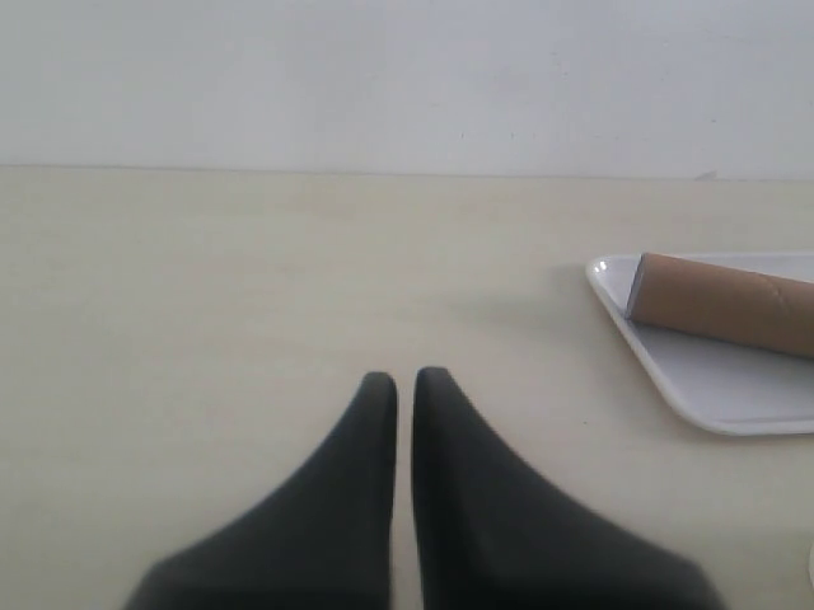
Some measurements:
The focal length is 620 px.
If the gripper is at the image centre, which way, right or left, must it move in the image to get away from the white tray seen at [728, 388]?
left
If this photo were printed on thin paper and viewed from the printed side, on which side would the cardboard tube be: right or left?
right
